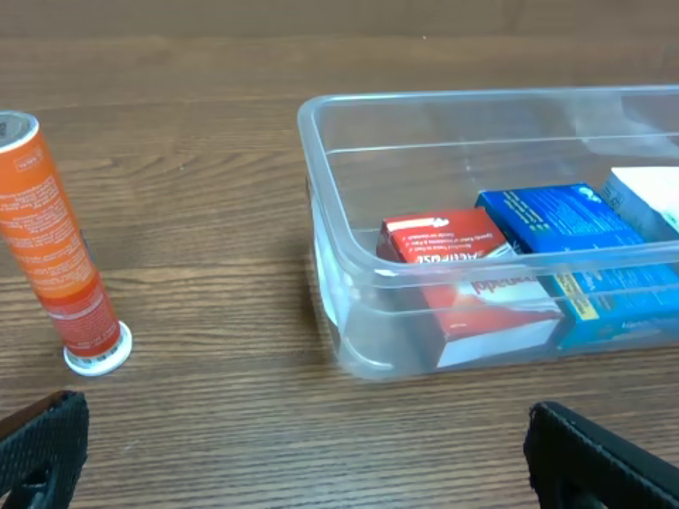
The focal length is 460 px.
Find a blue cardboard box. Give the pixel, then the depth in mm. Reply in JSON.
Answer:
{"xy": [559, 225], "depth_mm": 293}

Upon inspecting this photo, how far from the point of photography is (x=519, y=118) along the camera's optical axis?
283mm

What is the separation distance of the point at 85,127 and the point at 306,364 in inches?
11.56

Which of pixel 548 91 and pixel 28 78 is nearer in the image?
pixel 548 91

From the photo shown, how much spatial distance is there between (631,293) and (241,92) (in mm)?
367

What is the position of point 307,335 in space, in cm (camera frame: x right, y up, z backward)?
(-1.8, -4.6, -26.1)

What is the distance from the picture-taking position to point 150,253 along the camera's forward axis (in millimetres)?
290

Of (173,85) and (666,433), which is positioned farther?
(173,85)

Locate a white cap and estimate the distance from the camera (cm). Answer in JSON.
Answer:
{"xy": [102, 364], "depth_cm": 22.6}

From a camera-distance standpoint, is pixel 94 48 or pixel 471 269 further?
pixel 94 48

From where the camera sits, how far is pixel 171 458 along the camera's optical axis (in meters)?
0.206

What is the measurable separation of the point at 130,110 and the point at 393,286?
34.3 centimetres

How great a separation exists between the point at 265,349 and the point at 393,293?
9.7cm

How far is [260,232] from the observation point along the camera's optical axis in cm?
31.4

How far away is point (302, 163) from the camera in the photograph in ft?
1.227

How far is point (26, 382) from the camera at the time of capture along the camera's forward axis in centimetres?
22.2

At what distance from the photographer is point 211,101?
0.429 meters

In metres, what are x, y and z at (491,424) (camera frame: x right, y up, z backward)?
(0.076, -0.086, -0.237)

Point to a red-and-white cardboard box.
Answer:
(460, 262)

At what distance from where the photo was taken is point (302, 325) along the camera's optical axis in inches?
10.44
